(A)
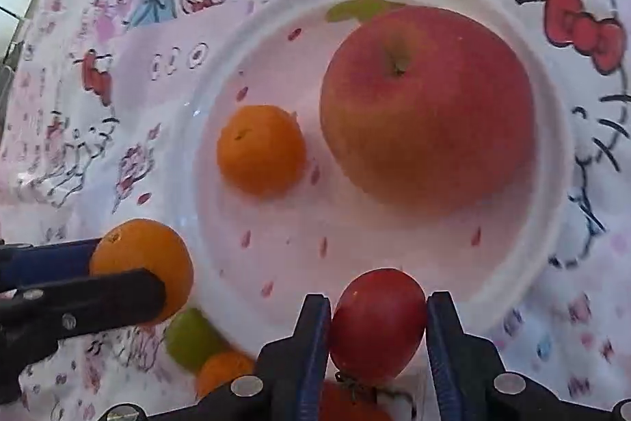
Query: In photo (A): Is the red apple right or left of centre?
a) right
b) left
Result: a
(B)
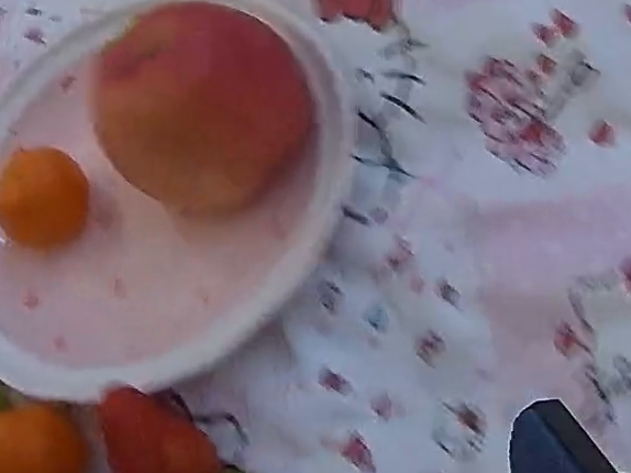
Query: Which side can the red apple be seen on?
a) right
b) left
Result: b
